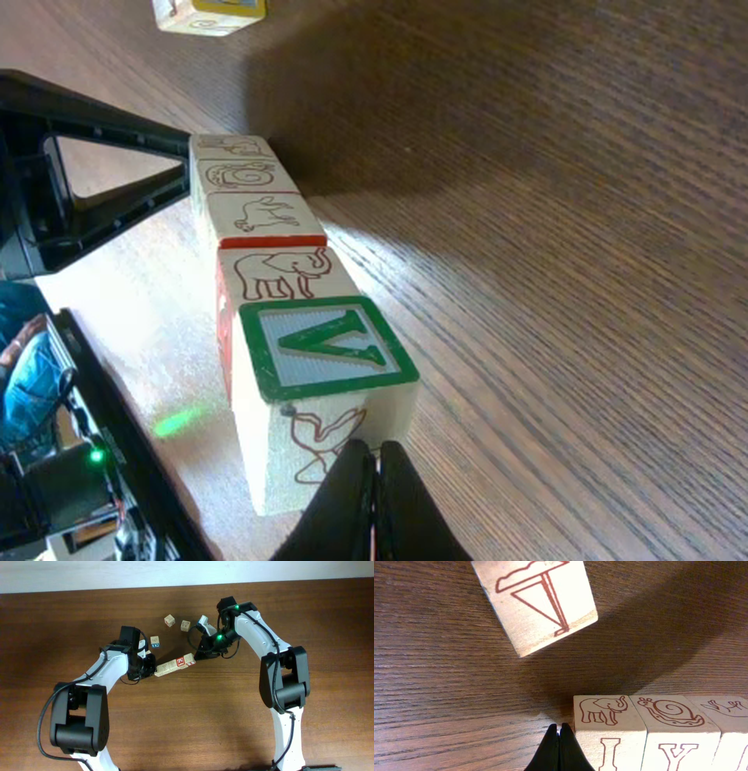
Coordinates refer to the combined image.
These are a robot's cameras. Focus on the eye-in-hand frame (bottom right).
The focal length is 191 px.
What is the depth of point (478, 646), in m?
0.083
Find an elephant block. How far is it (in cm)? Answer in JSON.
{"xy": [608, 731], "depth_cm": 8.0}
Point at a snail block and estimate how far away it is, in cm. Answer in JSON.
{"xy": [669, 731], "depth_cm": 7.9}
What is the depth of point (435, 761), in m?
0.093
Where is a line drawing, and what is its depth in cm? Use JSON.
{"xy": [535, 604], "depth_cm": 5.6}
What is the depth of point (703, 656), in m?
0.137
